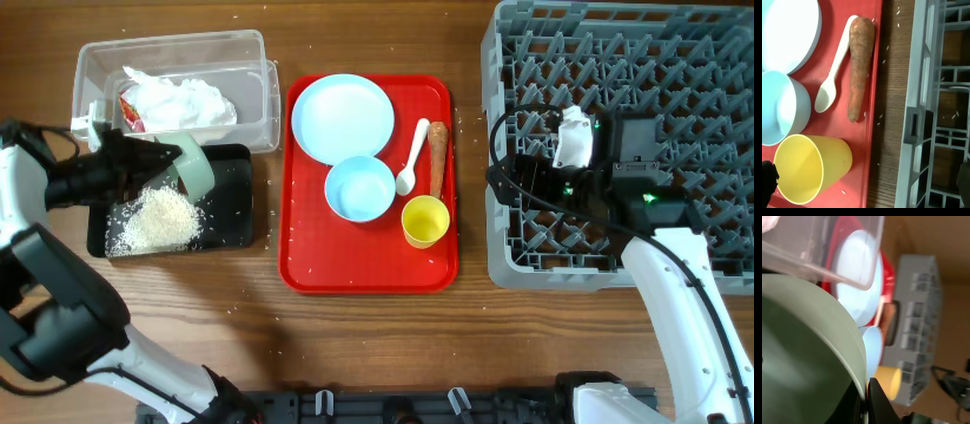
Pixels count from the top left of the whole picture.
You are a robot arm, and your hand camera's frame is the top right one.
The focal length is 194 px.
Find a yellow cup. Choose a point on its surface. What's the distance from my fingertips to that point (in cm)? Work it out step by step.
Where the fingertips would meet: pixel (865, 171), depth ≈ 9.5 cm
Yellow cup: pixel (811, 168), depth ≈ 27.2 cm
Ahead = object depth − fingertip depth = 27.2 − 9.5 = 17.7 cm
Right of the fingertips ≈ -7.7 cm
Down from the fingertips ≈ 6.2 cm
Total distance = √(ahead² + right² + down²) = √(17.7² + (-7.7)² + 6.2²) = 20.3 cm
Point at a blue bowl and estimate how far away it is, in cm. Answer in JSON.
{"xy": [775, 109], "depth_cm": 34.8}
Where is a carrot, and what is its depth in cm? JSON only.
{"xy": [858, 64], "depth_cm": 26.4}
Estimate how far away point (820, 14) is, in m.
0.318
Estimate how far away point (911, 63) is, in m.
0.158
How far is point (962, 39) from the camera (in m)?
0.232
